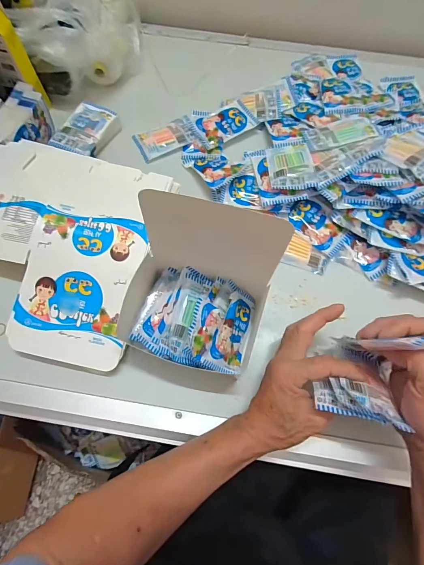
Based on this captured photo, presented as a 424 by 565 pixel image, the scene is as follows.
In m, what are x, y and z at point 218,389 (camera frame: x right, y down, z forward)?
(0.008, 0.133, 0.401)

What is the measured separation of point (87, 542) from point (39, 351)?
0.203 metres

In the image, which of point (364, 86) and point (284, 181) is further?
point (364, 86)

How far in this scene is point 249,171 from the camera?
0.486 m

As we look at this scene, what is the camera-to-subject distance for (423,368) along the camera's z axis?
0.910 ft

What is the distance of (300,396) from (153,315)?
0.185 m

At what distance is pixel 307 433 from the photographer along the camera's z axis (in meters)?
0.317

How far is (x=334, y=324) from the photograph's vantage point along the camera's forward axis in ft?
1.377

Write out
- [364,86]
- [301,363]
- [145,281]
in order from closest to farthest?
[301,363], [145,281], [364,86]

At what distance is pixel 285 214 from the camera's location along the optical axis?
0.469 m

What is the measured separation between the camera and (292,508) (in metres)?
0.473

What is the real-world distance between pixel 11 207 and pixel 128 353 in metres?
0.239

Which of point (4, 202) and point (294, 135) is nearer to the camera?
point (4, 202)

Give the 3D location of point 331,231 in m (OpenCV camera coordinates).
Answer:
(0.171, -0.074, 0.461)

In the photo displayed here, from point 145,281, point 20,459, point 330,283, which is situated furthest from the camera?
point 20,459

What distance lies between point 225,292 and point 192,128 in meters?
0.309

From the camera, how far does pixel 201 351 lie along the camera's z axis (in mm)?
356

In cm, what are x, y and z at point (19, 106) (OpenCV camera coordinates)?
(-28.2, -25.8, 47.0)

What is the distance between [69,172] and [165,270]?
0.186 m

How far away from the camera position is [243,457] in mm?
323

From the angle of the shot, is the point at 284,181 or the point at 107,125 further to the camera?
the point at 107,125

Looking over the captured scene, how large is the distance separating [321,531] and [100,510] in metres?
0.339

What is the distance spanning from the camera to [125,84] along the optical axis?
0.581m
